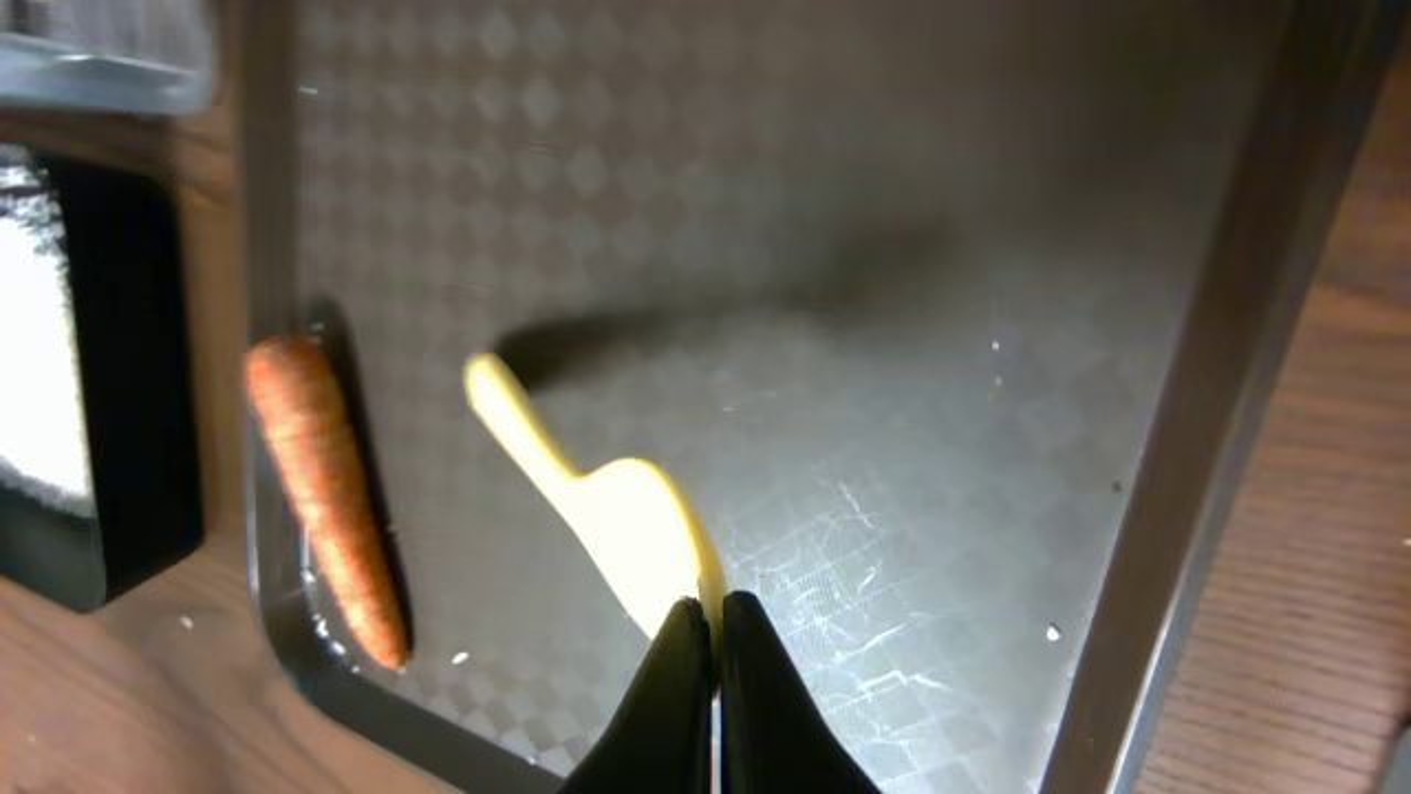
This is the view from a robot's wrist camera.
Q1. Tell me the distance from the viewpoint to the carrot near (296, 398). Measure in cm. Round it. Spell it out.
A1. twenty-four centimetres

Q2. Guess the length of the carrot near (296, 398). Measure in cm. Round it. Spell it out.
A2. thirteen centimetres

